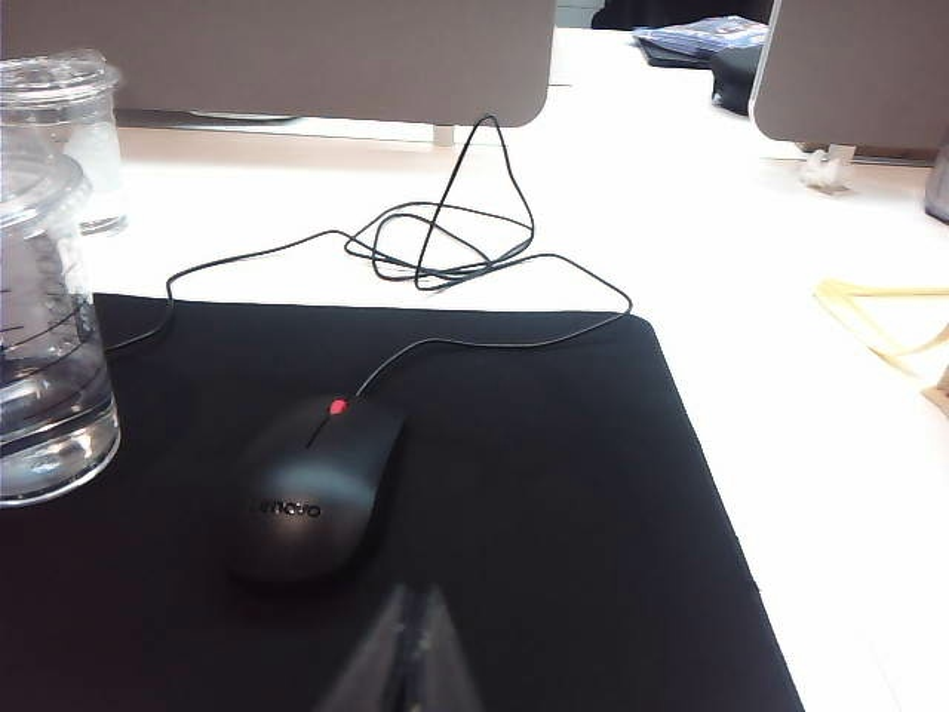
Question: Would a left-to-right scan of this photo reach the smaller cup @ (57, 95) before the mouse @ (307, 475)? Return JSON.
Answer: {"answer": "yes"}

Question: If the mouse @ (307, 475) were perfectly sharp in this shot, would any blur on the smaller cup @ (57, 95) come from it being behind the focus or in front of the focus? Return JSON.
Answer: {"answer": "behind the focus"}

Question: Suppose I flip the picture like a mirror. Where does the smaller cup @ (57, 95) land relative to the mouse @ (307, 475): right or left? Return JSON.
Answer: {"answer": "right"}

